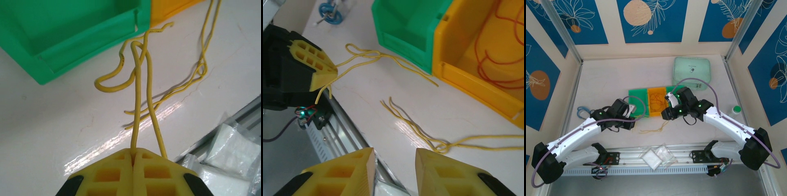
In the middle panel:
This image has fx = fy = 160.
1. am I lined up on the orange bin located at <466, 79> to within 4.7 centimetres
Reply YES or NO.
NO.
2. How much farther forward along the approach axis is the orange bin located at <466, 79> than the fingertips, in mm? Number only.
101
